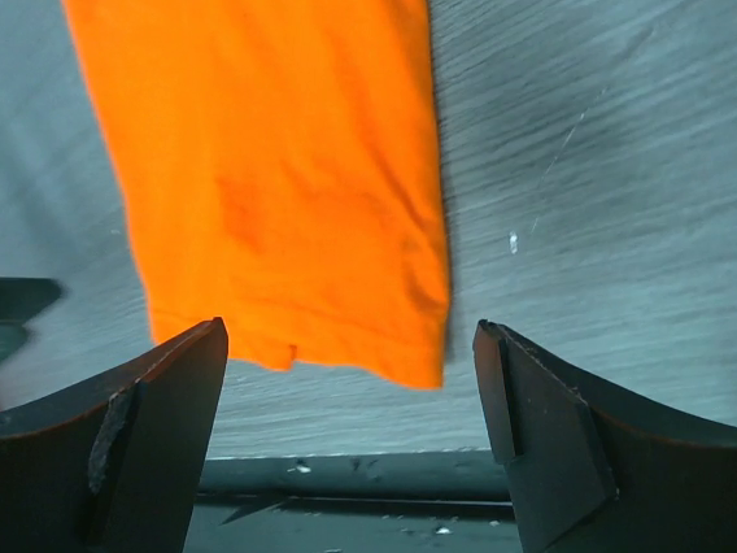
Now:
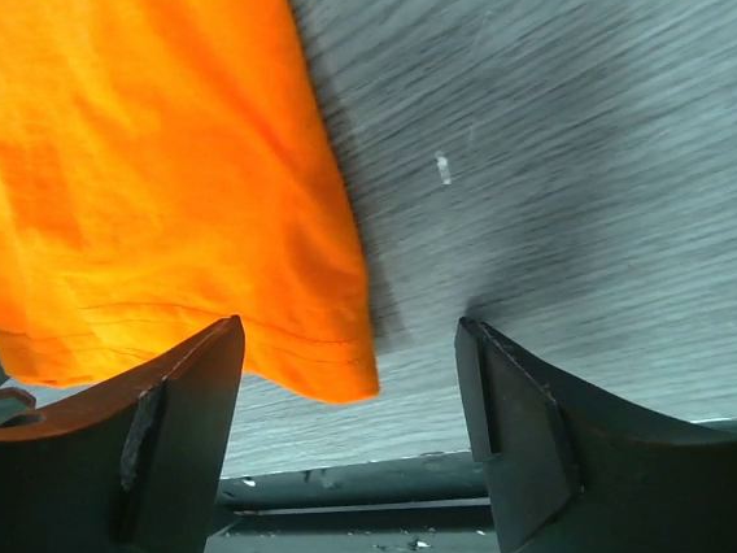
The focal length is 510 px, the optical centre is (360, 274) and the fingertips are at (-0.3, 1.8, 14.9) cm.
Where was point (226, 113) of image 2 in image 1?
[378, 184]
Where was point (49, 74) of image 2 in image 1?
[268, 144]
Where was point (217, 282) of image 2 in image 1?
[341, 293]
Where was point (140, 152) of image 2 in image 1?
[316, 200]
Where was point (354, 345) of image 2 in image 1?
[432, 350]
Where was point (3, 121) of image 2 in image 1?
[227, 165]
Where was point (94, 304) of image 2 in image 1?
[244, 298]
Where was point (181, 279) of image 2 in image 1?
[315, 288]
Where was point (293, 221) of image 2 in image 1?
[410, 259]
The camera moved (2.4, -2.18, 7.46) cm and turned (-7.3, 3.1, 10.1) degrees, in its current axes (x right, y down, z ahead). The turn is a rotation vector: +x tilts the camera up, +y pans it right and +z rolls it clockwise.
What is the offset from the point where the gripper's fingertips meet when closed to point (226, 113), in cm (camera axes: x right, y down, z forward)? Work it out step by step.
Match in image 1: (378, 184)
Lens distortion: small
With the camera's turn undone = (378, 184) rotated by (7.3, -3.1, -10.1) degrees = (328, 116)
Disparity in x = 328 - 226 = 102 px
Pixels from centre = 328 - 360 = -32 px
Depth = (focal length · move right - pixels from centre · move ahead) / disparity = (510 · 2.4 - (-32) · 7.46) / 102 = (1224 - (-238.72)) / 102 = 1462.72 / 102 = 14.3 cm
Right of the camera = (x - centre x) · depth / focal length = (226 - 360) · 14.3 / 510 = -3.8 cm
Down from the camera = (y - centre y) · depth / focal length = (113 - 274) · 14.3 / 510 = -4.5 cm
Offset = (right, down, depth) - fingertips = (-3.8, -4.5, 14.3) - (-0.3, 1.8, 14.9) = (-3.5, -6.3, -0.6) cm
Between the fingers? no
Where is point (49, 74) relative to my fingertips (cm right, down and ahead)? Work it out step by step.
Match in image 1: (268, 144)
Lens distortion: small
With the camera's turn undone = (268, 144) rotated by (7.3, -3.1, -10.1) degrees = (206, 92)
Disparity in x = 206 - 49 = 157 px
Pixels from centre = 206 - 360 = -154 px
Depth = (focal length · move right - pixels from centre · move ahead) / disparity = (510 · 2.4 - (-154) · 7.46) / 157 = (1224 - (-1148.84)) / 157 = 2372.84 / 157 = 15.1 cm
Right of the camera = (x - centre x) · depth / focal length = (49 - 360) · 15.1 / 510 = -9.2 cm
Down from the camera = (y - centre y) · depth / focal length = (74 - 274) · 15.1 / 510 = -5.9 cm
Offset = (right, down, depth) - fingertips = (-9.2, -5.9, 15.1) - (-0.3, 1.8, 14.9) = (-8.9, -7.7, 0.2) cm
Between the fingers? no
